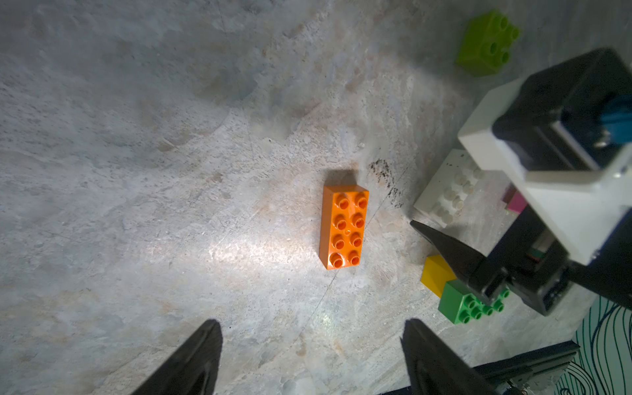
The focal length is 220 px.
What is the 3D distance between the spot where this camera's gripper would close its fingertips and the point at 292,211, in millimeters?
97

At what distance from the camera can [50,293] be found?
0.458ft

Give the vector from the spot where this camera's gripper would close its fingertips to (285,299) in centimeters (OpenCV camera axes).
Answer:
(-2.4, 3.3, 10.9)

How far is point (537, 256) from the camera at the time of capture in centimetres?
14.6

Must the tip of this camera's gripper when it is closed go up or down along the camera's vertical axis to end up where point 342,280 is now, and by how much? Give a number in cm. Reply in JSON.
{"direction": "down", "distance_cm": 2.2}

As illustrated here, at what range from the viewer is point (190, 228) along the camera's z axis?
6.17 inches

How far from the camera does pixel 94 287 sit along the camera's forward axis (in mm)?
147

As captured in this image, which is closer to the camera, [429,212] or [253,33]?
[253,33]

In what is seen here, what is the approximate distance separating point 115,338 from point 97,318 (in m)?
0.020

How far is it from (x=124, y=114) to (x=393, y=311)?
0.298 m

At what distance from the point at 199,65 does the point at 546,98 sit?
0.172m

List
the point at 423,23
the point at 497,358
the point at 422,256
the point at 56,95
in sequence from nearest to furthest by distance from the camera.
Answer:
the point at 56,95
the point at 423,23
the point at 422,256
the point at 497,358

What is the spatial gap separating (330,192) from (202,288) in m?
0.122

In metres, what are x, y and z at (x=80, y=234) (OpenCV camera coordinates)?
(-0.142, 0.018, 0.136)

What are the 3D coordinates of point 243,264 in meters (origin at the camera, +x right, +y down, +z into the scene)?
(-0.056, 0.047, 0.179)

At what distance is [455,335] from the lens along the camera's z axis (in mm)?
333

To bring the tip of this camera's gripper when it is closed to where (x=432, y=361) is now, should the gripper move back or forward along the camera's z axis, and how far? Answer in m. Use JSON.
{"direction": "back", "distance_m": 0.022}

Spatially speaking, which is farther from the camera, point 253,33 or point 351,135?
point 351,135

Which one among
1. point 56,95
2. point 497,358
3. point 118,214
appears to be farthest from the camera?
point 497,358

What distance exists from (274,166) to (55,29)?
125mm

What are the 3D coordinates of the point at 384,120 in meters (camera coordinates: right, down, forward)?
(0.060, -0.063, 0.184)

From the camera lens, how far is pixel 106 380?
169mm

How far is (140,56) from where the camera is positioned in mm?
121

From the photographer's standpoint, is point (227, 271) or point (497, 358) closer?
point (227, 271)

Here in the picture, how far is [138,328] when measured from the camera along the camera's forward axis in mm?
165

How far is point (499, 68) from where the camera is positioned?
0.596 ft

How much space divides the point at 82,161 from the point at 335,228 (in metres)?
0.162
